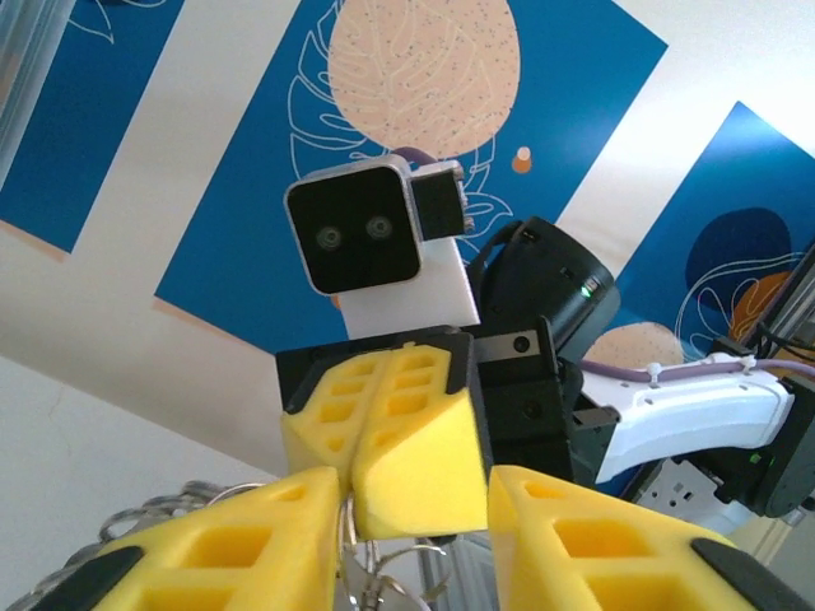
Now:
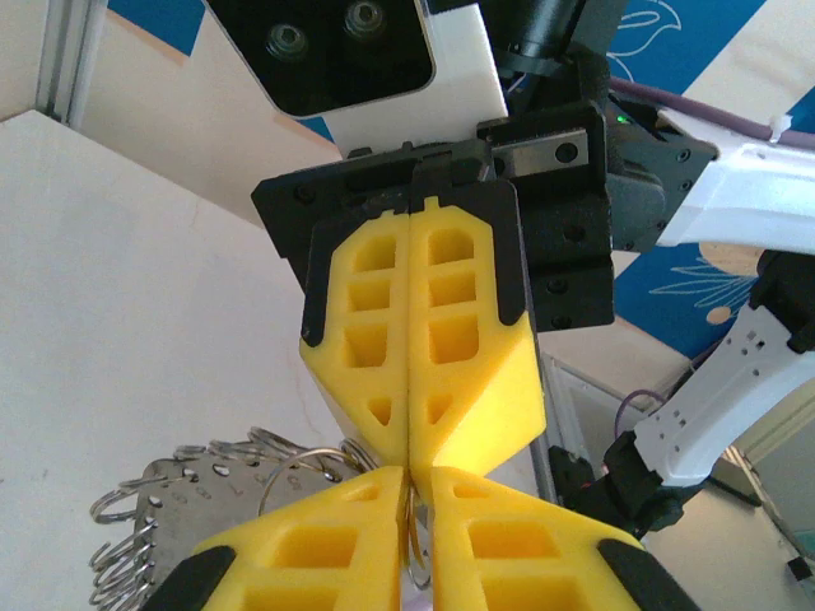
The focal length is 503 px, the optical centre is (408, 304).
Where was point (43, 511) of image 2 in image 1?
out of view
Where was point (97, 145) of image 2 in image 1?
out of view
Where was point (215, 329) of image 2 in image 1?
[45, 530]
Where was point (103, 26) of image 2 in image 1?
out of view
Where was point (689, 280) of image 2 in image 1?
hidden
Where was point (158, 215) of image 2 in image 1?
[8, 407]
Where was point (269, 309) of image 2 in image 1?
[122, 502]
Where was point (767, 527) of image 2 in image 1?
out of view
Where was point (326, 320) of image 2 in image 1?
moved
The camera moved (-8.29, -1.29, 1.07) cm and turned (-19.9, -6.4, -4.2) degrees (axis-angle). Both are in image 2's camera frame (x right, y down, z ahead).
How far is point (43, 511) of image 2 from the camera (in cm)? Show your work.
In image 1: out of view, so can't triangulate
Estimated depth: about 31.6 cm
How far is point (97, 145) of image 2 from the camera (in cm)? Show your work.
In image 1: out of view, so can't triangulate
Estimated depth: about 59.2 cm
